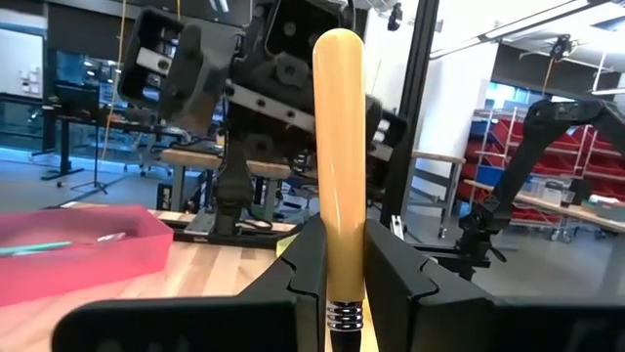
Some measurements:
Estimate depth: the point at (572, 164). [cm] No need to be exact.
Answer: approximately 434 centimeters
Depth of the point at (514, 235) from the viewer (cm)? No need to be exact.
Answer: approximately 452 centimeters
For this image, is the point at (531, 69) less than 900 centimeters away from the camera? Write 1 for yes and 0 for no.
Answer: 1
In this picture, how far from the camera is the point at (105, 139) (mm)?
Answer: approximately 3694 millimeters
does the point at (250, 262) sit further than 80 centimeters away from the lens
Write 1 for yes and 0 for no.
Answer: 0
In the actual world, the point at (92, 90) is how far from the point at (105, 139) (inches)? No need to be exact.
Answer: approximately 22 inches
